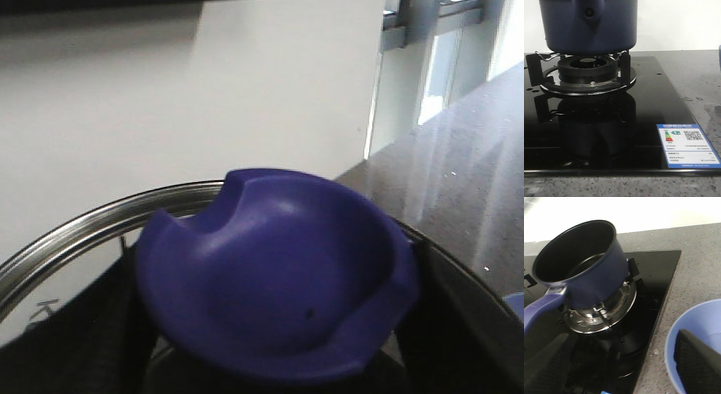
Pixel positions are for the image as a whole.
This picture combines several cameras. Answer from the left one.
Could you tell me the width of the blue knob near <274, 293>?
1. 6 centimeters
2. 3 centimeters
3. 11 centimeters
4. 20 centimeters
1
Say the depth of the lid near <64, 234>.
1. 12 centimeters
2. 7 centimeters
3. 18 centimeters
3
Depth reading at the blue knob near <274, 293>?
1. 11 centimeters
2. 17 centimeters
1
